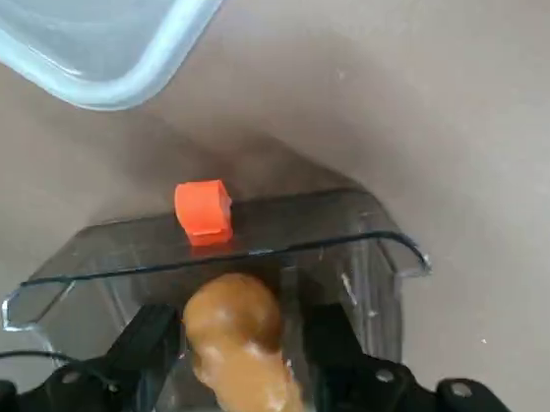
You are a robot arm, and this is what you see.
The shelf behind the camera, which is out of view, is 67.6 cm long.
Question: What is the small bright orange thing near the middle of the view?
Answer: It is an orange knob or handle attached to the clear plastic container.

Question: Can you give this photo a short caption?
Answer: A shiny brown, lumpy object between black gripper fingers above a clear plastic container with an orange knob.

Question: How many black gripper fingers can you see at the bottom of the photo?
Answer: You can see two black gripper fingers.

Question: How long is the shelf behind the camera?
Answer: The shelf behind the camera is 67.6 cm long.

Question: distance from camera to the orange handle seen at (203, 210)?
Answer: ~4.7 in.

